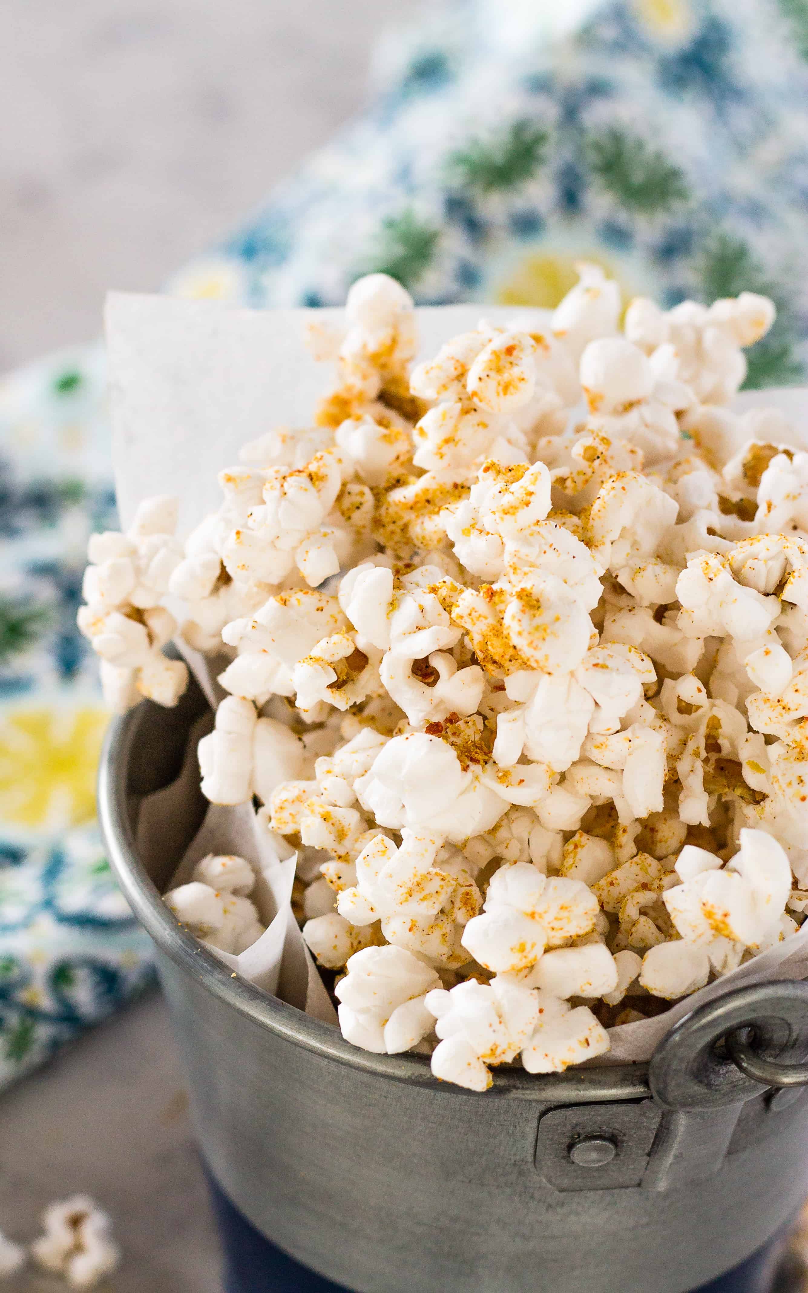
How much does the white popcorn piece at column 133, row 607 measure along its longest side? -> ~0.036 meters
distance camera the white popcorn piece at column 133, row 607 -> ~0.321 meters
